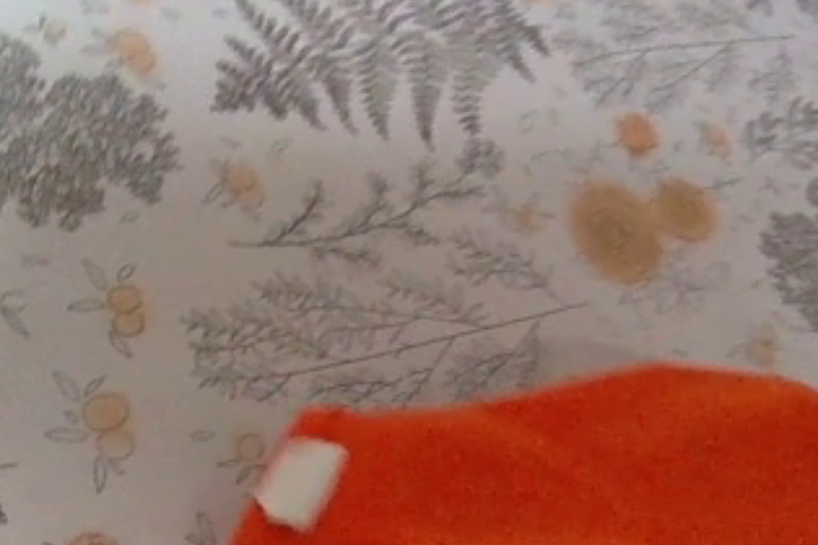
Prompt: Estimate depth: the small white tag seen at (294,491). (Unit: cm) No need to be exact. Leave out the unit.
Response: 30

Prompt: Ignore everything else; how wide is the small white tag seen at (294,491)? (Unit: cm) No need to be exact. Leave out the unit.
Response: 2

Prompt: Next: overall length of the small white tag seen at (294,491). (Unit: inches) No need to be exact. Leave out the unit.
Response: 1

